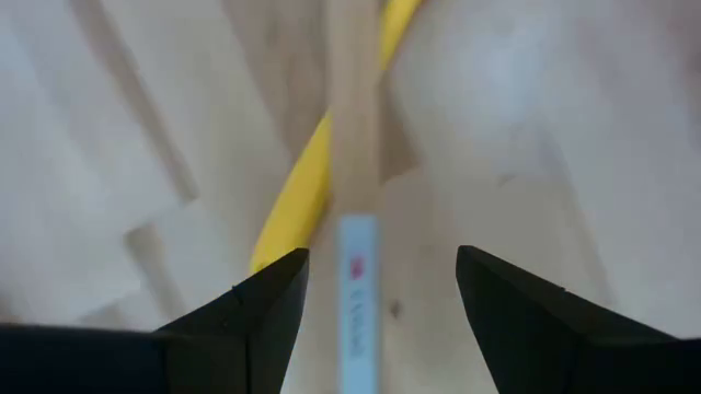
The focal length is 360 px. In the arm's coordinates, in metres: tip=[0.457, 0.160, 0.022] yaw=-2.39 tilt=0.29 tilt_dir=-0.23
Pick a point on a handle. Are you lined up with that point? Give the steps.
Handle: at (353, 208)
Going straight down, the gripper lands at: (390, 235)
Offset right in the picture ≈ -0.013 m
Offset up in the picture ≈ 0.012 m
Picture right, in the arm's axes = (cos(yaw), sin(yaw)) = (cos(-2.39), sin(-2.39)) = (-0.731, -0.683)
Picture up, in the arm's axes = (-sin(yaw), cos(yaw)) = (0.683, -0.731)
Move = offset right × picture right + offset up × picture up = -0.013 × (-0.731, -0.683) + 0.012 × (0.683, -0.731) = (0.018, 0.000) m
Target = tip + move = (0.457, 0.160) + (0.018, 0.000) = (0.475, 0.160) m
Length of the move = √(0.018² + 0.000²) = 0.018 m
Lined up (within 0.02 m)? 0.018 < 0.02, so yes
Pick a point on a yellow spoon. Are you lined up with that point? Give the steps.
Yellow spoon: at (292, 197)
Going straight down, the gripper lands at: (390, 235)
Offset right in the picture ≈ -0.036 m
Offset up in the picture ≈ 0.016 m
Picture right, in the arm's axes = (cos(yaw), sin(yaw)) = (cos(-2.39), sin(-2.39)) = (-0.731, -0.683)
Picture up, in the arm's axes = (-sin(yaw), cos(yaw)) = (0.683, -0.731)
Move = offset right × picture right + offset up × picture up = -0.036 × (-0.731, -0.683) + 0.016 × (0.683, -0.731) = (0.037, 0.013) m
Target = tip + move = (0.457, 0.160) + (0.037, 0.013) = (0.494, 0.173) m
Length of the move = √(0.037² + 0.013²) = 0.039 m
Lined up (within 0.02 m)? 0.039 ≥ 0.02, so no
